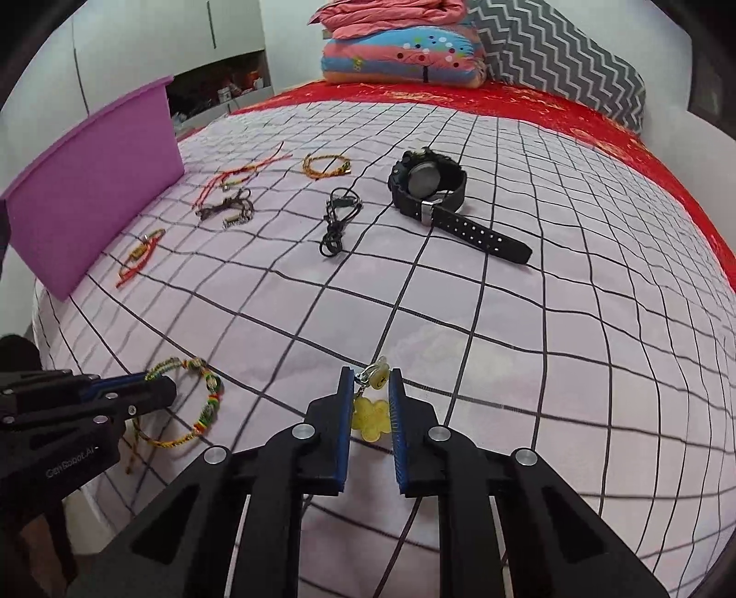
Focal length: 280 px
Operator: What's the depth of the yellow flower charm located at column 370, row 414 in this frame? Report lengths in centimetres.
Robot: approximately 10.9 centimetres
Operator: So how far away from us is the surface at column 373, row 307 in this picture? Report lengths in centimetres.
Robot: approximately 16.7 centimetres
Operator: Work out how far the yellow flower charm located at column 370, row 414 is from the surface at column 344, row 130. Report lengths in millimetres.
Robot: approximately 453 millimetres
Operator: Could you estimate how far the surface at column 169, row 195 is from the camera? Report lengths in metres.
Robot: approximately 0.310 metres
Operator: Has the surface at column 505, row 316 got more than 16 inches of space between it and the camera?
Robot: no
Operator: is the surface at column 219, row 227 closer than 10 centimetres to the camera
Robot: no
